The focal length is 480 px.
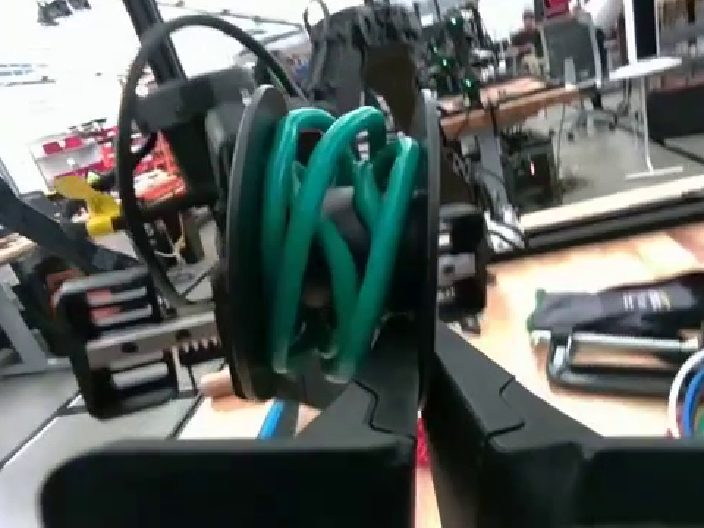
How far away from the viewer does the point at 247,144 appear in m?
0.096

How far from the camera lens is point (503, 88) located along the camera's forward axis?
2479 mm

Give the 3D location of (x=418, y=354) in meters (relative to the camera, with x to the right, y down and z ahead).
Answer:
(0.012, 0.016, 0.083)

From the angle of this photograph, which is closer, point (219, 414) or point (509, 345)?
point (509, 345)

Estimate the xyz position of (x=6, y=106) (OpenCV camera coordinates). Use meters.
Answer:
(-3.463, -1.582, 4.804)

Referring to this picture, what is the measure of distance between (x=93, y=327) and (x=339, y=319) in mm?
134

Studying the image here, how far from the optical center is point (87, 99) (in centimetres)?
506.0

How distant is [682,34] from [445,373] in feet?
16.995

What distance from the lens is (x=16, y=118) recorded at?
191.29 inches

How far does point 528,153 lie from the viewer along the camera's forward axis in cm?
281.4

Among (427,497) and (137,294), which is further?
(427,497)

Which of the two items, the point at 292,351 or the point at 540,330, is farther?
the point at 540,330

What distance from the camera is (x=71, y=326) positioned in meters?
0.186

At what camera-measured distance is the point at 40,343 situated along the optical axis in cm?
314.3

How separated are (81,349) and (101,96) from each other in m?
5.845

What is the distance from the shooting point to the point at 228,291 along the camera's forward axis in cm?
9.2

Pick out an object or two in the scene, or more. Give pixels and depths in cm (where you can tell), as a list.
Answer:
- thin teal cord (341,220)
- round black spool (242,251): 9.5 cm

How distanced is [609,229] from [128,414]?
27.21 inches
